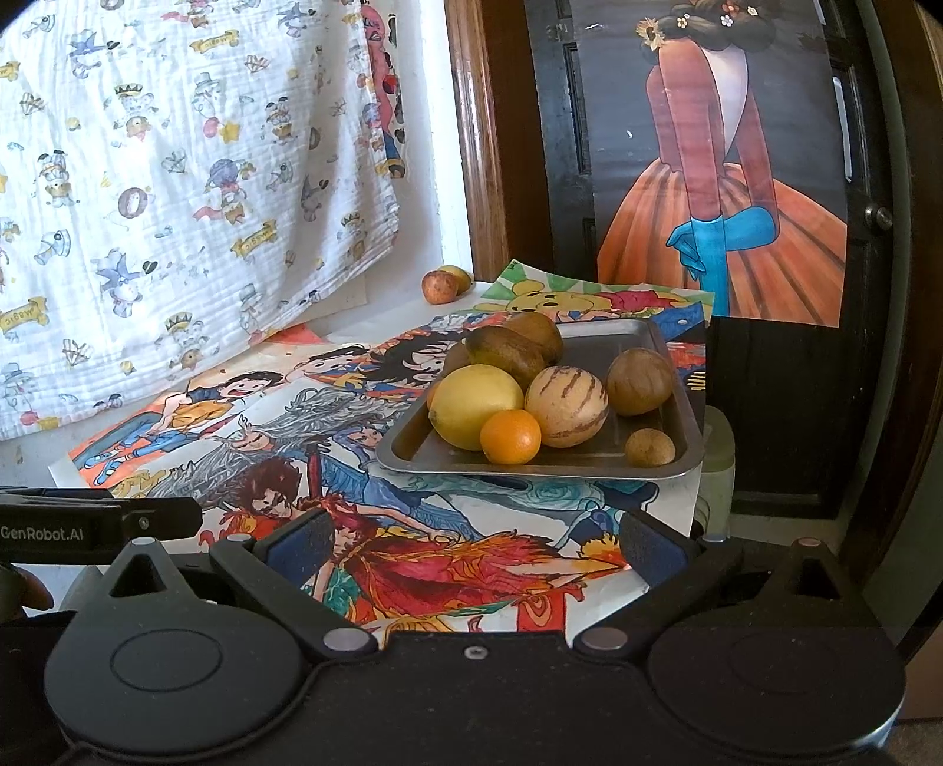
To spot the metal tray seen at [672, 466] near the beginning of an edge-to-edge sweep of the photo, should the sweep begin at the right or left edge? Right
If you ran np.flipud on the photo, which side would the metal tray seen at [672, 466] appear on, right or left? Right
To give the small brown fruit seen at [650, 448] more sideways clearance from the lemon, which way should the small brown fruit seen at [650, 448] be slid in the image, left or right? Right
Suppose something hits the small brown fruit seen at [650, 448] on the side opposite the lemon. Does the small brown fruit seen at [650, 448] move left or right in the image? Left
